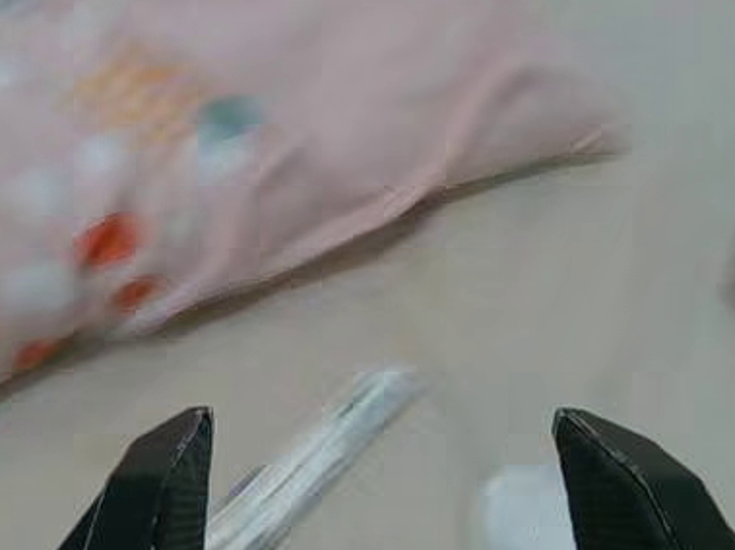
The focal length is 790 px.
Of the surface at (x=171, y=347) and the surface at (x=90, y=256), the more distant from the viewpoint is the surface at (x=171, y=347).
The estimated depth of the small white wrapper seen at (x=305, y=465) from the camera is 38.7 centimetres.
Measured in 3D, the distance from the small white wrapper seen at (x=305, y=465) to the surface at (x=90, y=256) is 14.6 centimetres.
